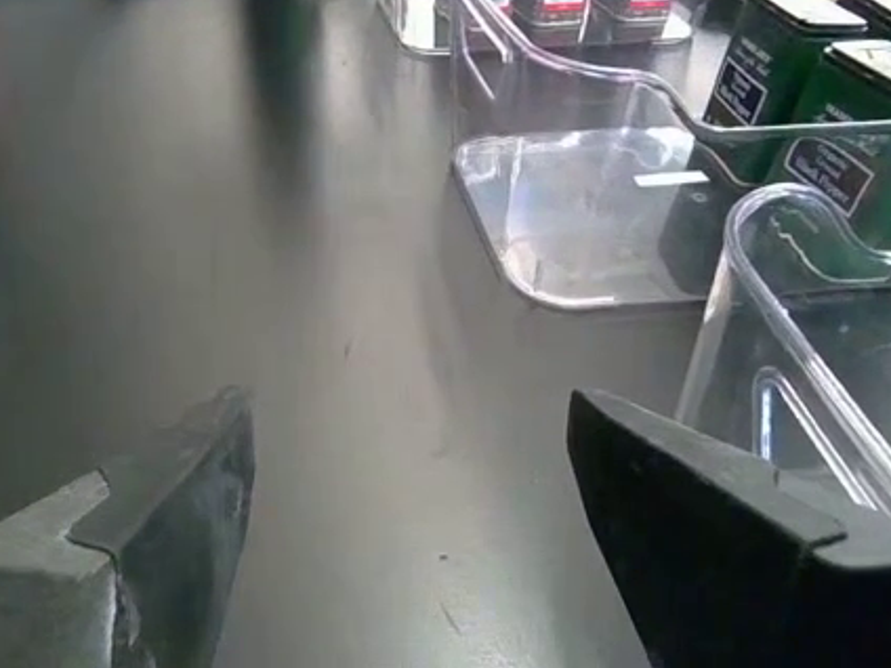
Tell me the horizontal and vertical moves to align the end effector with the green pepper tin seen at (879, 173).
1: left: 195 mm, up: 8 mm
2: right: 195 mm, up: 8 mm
2: right: 195 mm, up: 8 mm

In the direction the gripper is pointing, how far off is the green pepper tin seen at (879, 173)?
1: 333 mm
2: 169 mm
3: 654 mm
2: 169 mm

